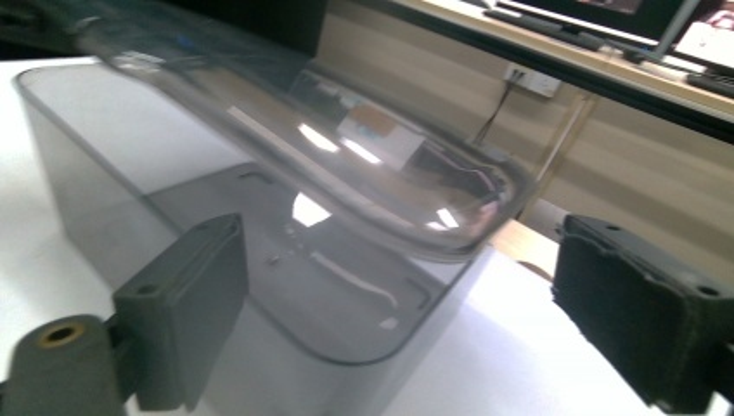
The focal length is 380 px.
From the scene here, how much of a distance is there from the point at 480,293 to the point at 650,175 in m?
1.23

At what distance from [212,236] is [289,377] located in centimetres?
5.9

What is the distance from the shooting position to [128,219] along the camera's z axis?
152 millimetres

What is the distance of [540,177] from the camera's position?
1.37 m

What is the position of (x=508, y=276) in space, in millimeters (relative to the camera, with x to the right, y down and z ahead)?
(113, 55, 299)

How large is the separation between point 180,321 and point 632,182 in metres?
1.47

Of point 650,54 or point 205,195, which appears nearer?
point 205,195

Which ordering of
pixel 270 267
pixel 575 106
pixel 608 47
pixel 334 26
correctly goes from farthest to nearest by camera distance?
1. pixel 334 26
2. pixel 608 47
3. pixel 575 106
4. pixel 270 267

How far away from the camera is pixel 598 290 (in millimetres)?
78

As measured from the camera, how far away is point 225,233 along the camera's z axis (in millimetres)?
86

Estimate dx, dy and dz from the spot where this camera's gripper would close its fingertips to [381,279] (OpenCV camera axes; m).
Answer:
(0.002, 0.045, 0.153)

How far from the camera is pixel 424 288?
0.27m

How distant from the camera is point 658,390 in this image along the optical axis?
0.217 feet

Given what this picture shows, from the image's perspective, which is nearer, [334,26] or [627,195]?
[627,195]

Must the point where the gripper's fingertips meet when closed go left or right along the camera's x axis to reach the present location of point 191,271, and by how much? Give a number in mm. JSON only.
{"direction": "left", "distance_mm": 42}

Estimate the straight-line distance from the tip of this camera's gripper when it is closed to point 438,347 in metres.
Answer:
0.15

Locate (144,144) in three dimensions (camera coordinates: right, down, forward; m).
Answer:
(-0.155, -0.044, 0.261)

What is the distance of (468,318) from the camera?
0.835ft

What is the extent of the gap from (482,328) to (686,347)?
19.9 cm

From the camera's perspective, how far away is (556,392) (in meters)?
0.22

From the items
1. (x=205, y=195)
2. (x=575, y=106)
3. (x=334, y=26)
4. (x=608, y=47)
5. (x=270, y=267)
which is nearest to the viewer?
(x=270, y=267)

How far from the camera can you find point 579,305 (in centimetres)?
8.4

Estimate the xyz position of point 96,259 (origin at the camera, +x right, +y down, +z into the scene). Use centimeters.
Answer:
(-14.9, 2.9, 20.6)

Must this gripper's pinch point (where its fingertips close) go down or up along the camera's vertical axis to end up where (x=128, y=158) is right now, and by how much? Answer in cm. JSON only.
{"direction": "up", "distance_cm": 4.0}

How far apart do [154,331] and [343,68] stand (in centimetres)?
170.6

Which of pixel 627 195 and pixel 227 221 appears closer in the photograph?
pixel 227 221

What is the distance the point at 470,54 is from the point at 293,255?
4.177 feet
